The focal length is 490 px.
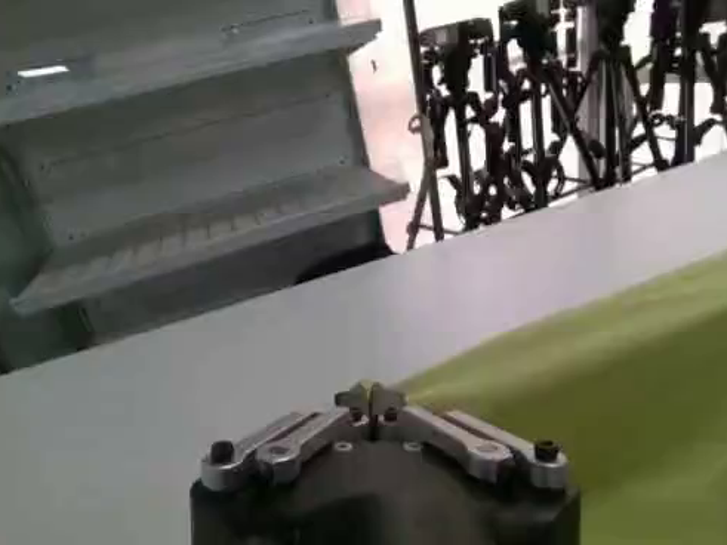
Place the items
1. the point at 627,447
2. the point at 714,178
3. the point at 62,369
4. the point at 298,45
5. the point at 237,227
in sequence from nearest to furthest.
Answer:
the point at 627,447 < the point at 62,369 < the point at 714,178 < the point at 298,45 < the point at 237,227

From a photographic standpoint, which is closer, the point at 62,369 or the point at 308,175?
the point at 62,369

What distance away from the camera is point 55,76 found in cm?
118.1

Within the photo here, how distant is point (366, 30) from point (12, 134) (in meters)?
0.900

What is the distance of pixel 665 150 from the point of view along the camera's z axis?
1680 mm

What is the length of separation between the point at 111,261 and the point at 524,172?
3.746 feet

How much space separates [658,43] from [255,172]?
3.809ft

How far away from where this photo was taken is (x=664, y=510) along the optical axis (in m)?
0.237

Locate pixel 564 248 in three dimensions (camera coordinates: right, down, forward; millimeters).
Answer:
(227, -27, 564)

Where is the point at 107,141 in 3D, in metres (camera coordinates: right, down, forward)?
(-0.669, -0.342, 1.241)

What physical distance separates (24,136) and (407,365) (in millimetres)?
1238

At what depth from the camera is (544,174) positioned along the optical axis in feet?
4.792

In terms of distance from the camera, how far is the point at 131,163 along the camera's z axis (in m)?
1.276

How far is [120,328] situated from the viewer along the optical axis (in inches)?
53.34

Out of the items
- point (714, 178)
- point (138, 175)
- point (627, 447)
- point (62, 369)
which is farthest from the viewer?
point (138, 175)

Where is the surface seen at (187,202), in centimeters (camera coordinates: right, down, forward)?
(-49.8, -19.8, 135.6)

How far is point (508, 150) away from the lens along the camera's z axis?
1405 millimetres

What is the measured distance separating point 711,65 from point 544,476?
1.778 m

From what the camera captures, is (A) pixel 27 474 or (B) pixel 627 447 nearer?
(B) pixel 627 447

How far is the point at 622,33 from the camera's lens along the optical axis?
4.789 feet

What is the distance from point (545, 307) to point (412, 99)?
1.184 metres

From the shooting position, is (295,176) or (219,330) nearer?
(219,330)

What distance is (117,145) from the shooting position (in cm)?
125.1
